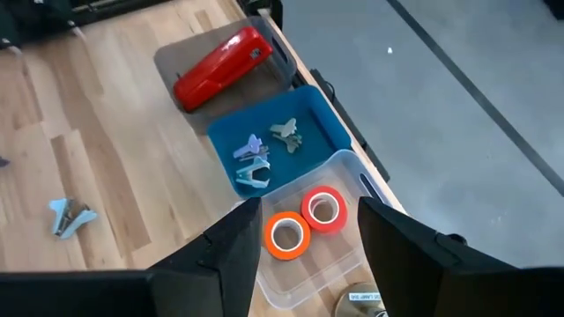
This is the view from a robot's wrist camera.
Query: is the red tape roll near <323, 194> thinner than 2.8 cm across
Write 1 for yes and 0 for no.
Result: 0
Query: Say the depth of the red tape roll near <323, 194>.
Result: About 40.2 cm
